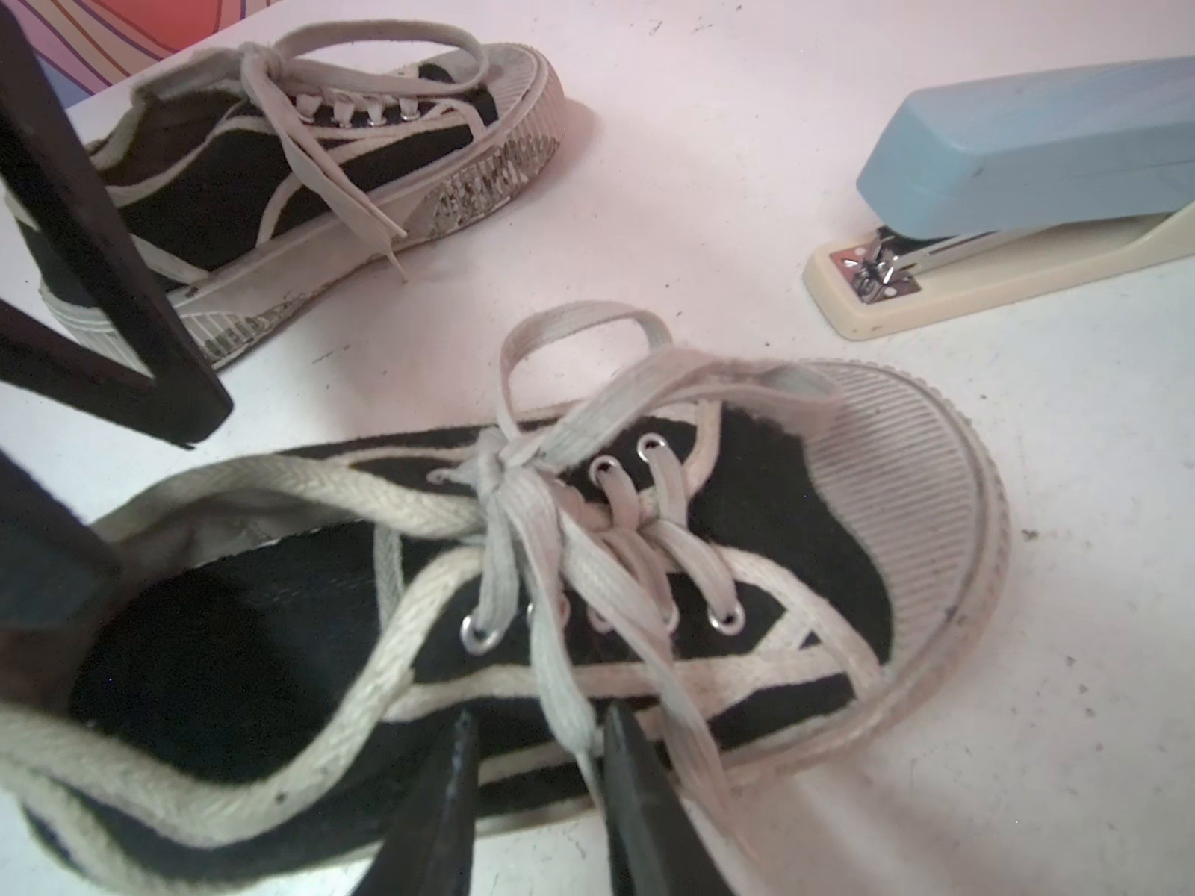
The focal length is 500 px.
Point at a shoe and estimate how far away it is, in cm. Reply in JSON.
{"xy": [721, 549], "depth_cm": 12.8}
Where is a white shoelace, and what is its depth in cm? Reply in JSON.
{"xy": [556, 543], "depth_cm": 9.4}
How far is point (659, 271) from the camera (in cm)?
22.1
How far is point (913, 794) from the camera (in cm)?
12.5
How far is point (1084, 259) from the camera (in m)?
0.18
